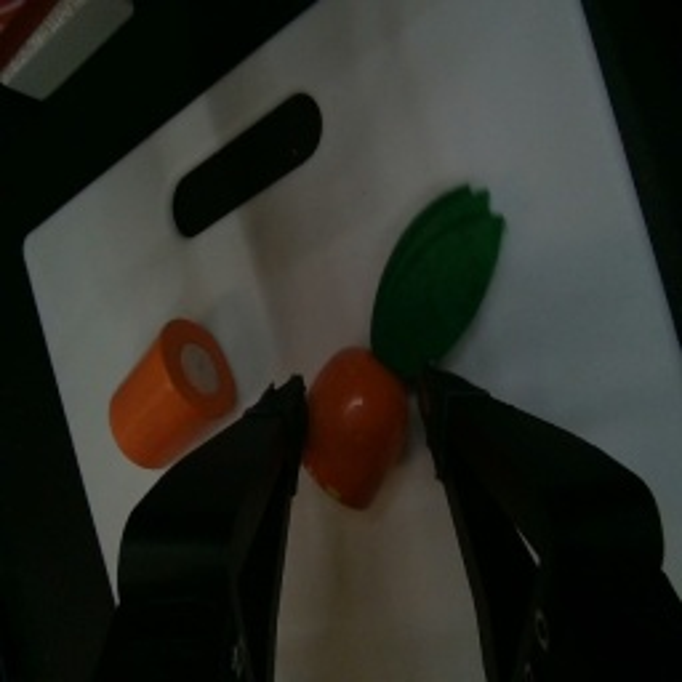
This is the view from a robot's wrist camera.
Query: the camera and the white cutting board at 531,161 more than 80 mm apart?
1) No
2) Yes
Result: 2)
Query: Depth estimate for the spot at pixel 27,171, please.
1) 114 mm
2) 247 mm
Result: 2)
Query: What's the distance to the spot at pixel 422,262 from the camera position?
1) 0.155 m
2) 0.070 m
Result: 1)
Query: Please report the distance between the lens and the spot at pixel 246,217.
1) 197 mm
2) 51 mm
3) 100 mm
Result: 1)
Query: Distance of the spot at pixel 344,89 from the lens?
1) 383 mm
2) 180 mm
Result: 2)
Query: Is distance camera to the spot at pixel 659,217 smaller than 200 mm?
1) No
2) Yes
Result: 2)
